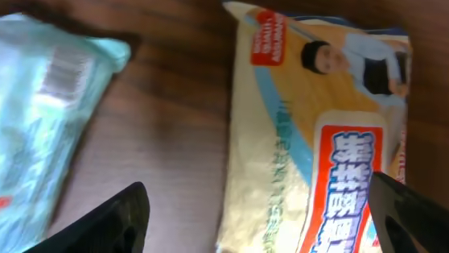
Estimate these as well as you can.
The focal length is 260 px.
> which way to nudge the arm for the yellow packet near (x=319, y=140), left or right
Right.
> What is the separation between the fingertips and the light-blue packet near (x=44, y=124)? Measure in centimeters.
9.3 cm.
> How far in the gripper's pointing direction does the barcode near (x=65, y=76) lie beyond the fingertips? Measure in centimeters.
3.7 cm.
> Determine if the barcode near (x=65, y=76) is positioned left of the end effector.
Yes.
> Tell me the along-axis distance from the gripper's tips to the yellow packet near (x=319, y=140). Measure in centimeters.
4.1 cm.
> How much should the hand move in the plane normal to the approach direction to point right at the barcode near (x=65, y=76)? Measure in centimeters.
8.2 cm to the left, then 3.6 cm up.
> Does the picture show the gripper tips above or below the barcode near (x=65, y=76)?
Below.
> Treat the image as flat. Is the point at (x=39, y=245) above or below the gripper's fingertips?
Below.
